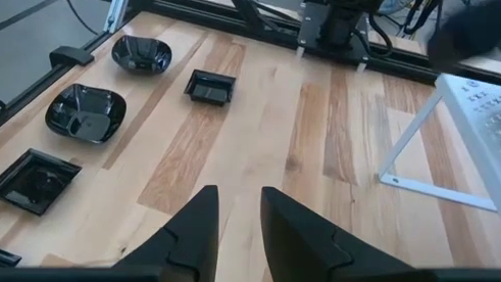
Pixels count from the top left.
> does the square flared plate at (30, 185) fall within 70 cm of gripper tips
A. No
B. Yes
B
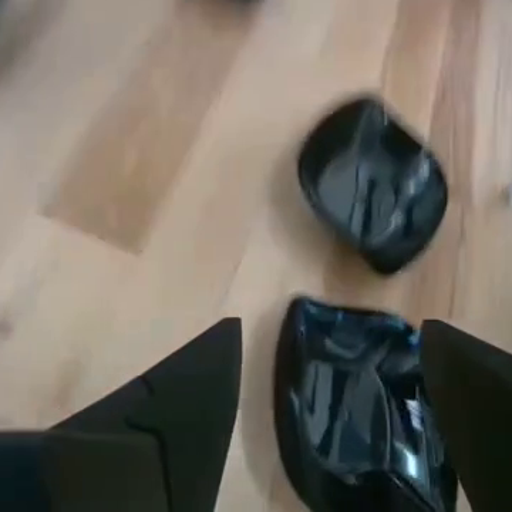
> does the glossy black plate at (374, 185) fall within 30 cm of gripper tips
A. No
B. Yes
B
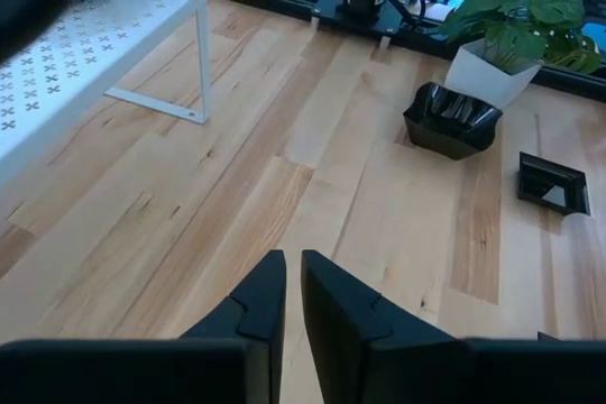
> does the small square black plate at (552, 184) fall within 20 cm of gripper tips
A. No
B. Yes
A
